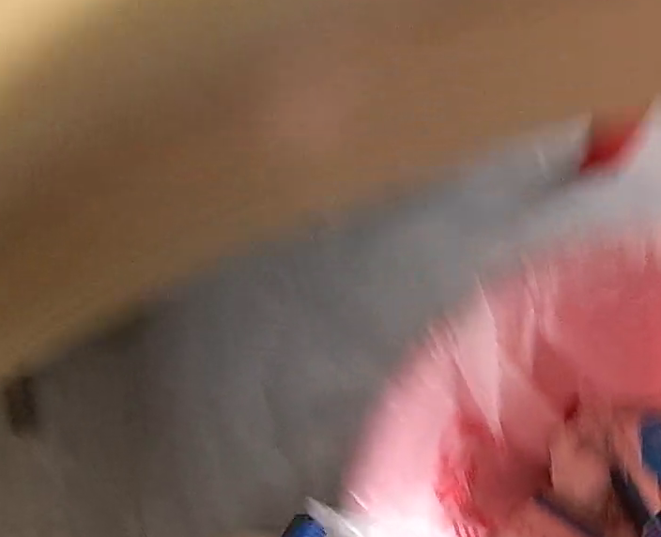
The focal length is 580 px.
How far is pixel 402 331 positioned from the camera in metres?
0.539

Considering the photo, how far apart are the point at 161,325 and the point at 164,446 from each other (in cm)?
13.9

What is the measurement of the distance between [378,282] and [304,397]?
5.25 inches

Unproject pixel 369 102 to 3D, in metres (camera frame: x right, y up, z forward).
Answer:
(0.007, 0.036, 0.121)

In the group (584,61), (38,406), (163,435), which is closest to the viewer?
(584,61)

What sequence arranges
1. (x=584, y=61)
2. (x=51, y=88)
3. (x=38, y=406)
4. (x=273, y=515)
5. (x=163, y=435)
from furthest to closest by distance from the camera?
1. (x=38, y=406)
2. (x=163, y=435)
3. (x=273, y=515)
4. (x=584, y=61)
5. (x=51, y=88)

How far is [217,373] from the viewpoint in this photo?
60.9cm

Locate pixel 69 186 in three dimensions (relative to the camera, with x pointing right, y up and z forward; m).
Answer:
(-0.059, 0.020, 0.119)

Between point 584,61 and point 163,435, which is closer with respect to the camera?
point 584,61

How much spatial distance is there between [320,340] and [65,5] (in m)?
0.499

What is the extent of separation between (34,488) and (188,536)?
29.2cm

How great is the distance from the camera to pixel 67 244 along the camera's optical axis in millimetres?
140

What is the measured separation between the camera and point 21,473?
0.708 m

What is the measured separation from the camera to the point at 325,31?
0.322 ft

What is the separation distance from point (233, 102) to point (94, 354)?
2.199ft

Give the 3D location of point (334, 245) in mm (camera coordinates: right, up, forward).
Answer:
(4, 24, 603)

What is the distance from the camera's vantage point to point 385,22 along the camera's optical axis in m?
0.098

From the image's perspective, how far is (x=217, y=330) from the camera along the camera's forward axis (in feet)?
2.058

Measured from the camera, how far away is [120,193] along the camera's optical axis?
0.421 ft

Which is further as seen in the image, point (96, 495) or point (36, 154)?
point (96, 495)

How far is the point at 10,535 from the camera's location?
2.259 feet

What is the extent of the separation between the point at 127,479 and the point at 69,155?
601 mm

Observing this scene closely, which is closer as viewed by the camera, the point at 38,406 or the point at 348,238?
the point at 348,238
